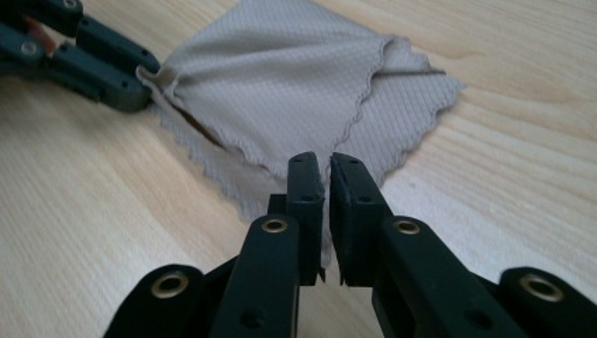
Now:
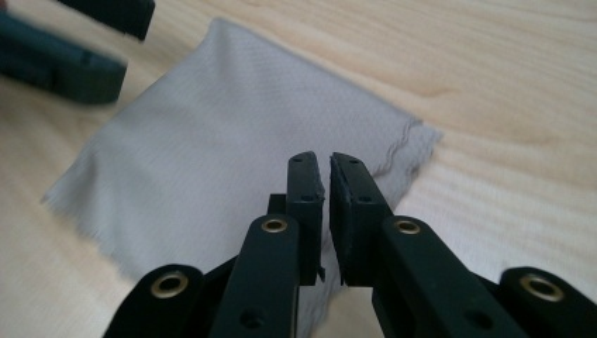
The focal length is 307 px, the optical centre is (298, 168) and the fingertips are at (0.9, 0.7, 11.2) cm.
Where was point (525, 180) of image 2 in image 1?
[542, 133]
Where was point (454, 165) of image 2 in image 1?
[473, 118]
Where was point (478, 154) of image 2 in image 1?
[497, 109]
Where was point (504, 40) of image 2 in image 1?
[533, 9]
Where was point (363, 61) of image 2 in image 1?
[393, 26]
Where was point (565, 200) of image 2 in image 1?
[579, 152]
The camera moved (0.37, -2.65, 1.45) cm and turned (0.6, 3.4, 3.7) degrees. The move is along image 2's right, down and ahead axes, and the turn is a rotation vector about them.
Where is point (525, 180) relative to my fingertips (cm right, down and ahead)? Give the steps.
Match in image 1: (542, 133)
Lens distortion: small
Corrected for the turn = (542, 133) rotated by (-0.6, -3.4, -3.7) degrees = (511, 123)
Parallax in y = 123 - 180 = -57 px
Pixels from centre = 123 - 168 = -45 px
Depth = (focal length × move down - pixels from centre × move ahead) / parallax = (307 × (-2.65) - (-45) × 1.45) / (-57) = (-813.55 - (-65.25)) / (-57) = -748.3 / (-57) = 13.1 cm
Right of the camera = (x - centre x) × depth / focal length = (525 - 298) × 13.1 / 307 = 9.7 cm
Down from the camera = (y - centre y) × depth / focal length = (180 - 168) × 13.1 / 307 = 0.5 cm
Offset = (right, down, depth) - fingertips = (9.7, 0.5, 13.1) - (0.9, 0.7, 11.2) = (8.8, -0.2, 1.9) cm
Between the fingers? no
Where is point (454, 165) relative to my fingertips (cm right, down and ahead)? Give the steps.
Match in image 1: (473, 118)
Lens distortion: small
Corrected for the turn = (473, 118) rotated by (-0.6, -3.4, -3.7) degrees = (446, 113)
Parallax in y = 113 - 165 = -52 px
Pixels from centre = 113 - 168 = -55 px
Depth = (focal length × move down - pixels from centre × move ahead) / parallax = (307 × (-2.65) - (-55) × 1.45) / (-52) = (-813.55 - (-79.75)) / (-52) = -733.8 / (-52) = 14.1 cm
Right of the camera = (x - centre x) × depth / focal length = (454 - 298) × 14.1 / 307 = 7.2 cm
Down from the camera = (y - centre y) × depth / focal length = (165 - 168) × 14.1 / 307 = -0.1 cm
Offset = (right, down, depth) - fingertips = (7.2, -0.1, 14.1) - (0.9, 0.7, 11.2) = (6.3, -0.8, 2.9) cm
Between the fingers? no
